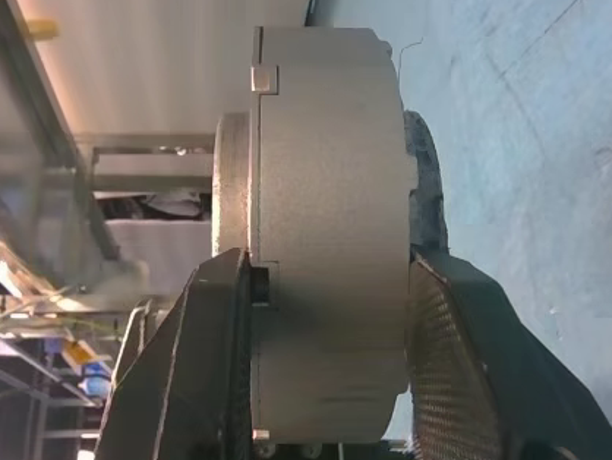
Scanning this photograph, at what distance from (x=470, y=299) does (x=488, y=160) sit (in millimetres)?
196

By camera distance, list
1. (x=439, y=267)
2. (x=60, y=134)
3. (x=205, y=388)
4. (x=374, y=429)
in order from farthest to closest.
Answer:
(x=60, y=134) > (x=374, y=429) > (x=439, y=267) > (x=205, y=388)

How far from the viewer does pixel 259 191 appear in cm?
9.1

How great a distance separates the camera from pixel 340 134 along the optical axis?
9.5 centimetres

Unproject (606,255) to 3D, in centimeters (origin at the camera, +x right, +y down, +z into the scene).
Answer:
(9.3, 0.8, 18.8)

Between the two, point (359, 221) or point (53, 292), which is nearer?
point (359, 221)

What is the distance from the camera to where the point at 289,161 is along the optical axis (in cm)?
9.2

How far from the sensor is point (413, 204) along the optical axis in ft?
0.32

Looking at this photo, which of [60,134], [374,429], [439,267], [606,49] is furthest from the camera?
[60,134]

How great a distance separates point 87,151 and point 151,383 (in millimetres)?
992

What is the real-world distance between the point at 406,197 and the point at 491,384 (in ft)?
0.11

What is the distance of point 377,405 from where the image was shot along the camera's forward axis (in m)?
0.10

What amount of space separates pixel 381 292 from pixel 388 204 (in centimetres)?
1.4

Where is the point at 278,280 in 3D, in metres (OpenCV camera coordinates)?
(-0.004, 0.008, 0.090)

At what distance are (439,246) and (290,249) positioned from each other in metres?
0.03

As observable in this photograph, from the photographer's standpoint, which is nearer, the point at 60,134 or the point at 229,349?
the point at 229,349

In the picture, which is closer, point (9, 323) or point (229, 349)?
point (229, 349)

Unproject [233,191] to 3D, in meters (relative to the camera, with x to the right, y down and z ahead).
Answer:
(-0.013, -0.007, 0.100)

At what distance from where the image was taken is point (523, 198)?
0.24 m

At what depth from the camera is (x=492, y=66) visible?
0.25 meters

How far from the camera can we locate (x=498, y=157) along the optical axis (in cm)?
25.1

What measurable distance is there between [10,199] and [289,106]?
0.74 metres

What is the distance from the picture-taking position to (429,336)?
0.08m
